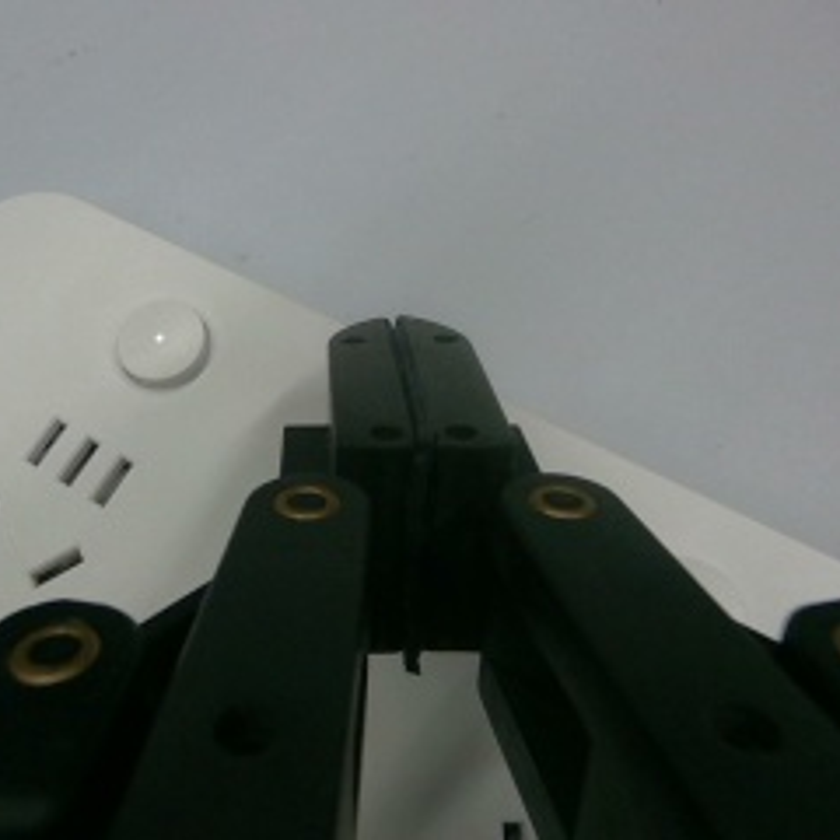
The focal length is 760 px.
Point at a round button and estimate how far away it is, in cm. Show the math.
Location: (166, 344)
Edge pixels: (117, 344), (208, 344)
Size in pixels = 208 - 117 = 91 px
Real size ≈ 1.5 cm
Depth = focal length × real size / size in pixels = 760 × 1.5 / 91 = 12.5 cm
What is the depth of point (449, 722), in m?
0.093
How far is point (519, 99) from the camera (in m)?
0.174
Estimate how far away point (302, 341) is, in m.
0.120
